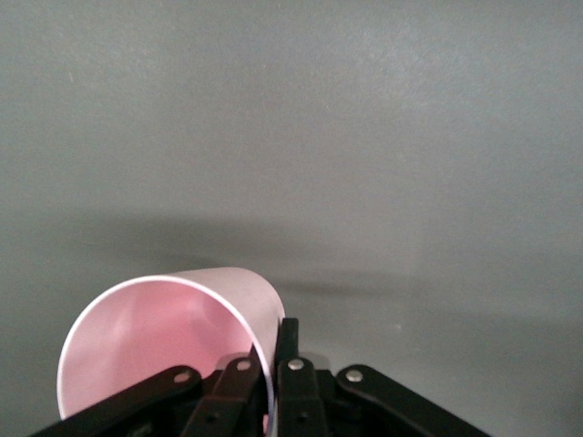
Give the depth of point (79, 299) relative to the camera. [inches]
11.0 inches.
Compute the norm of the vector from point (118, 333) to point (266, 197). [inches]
5.5 inches.
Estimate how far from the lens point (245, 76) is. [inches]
9.9 inches.
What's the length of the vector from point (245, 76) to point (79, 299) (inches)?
8.6 inches.
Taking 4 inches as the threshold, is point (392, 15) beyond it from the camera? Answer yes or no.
Yes.
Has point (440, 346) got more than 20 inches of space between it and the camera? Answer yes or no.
No.
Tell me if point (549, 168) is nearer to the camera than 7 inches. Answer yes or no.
No.
